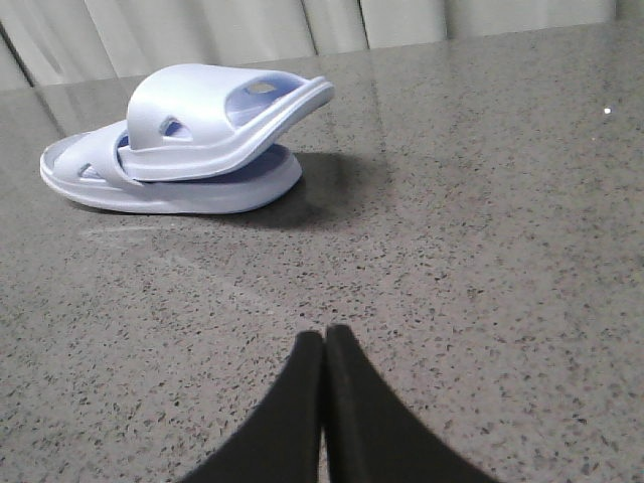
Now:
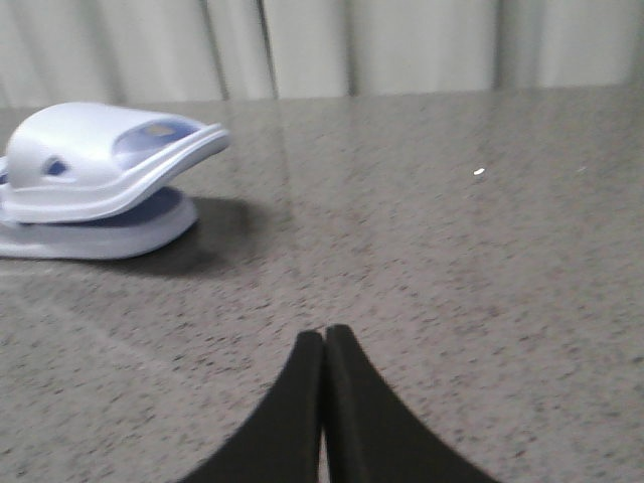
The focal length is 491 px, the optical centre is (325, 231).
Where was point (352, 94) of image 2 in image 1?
[450, 37]
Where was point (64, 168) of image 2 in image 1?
[181, 128]
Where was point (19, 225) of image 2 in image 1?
[143, 184]
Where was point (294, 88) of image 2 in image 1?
[386, 37]
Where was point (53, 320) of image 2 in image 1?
[183, 270]
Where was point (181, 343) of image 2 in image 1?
[304, 291]
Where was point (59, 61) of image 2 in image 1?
[157, 28]
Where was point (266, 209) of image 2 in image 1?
[371, 161]
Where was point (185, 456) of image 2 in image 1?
hidden
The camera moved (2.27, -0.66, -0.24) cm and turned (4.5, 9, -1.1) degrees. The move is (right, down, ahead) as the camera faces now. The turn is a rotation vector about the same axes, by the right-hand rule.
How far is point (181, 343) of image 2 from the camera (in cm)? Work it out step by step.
In image 1: (304, 291)
Lens distortion: small
With the camera's turn undone = (304, 291) rotated by (-4.5, -9, 1.1) degrees = (223, 331)
Shift in x = 223 − 181 = 42 px
Pixels from centre = 223 − 325 = -102 px
Depth = (focal length × move right − pixels from centre × move ahead) / shift = (491 × 2.27 − (-102) × (-0.24)) / 42 = (1114.57 − 24.48) / 42 = 1090.09 / 42 = 26.0 cm
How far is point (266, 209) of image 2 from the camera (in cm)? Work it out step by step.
In image 1: (371, 161)
Lens distortion: small
With the camera's turn undone = (371, 161) rotated by (-4.5, -9, 1.1) degrees = (295, 200)
Shift in x = 295 − 266 = 29 px
Pixels from centre = 295 − 325 = -30 px
Depth = (focal length × move right − pixels from centre × move ahead) / shift = (491 × 2.27 − (-30) × (-0.24)) / 29 = (1114.57 − 7.2) / 29 = 1107.37 / 29 = 38.2 cm
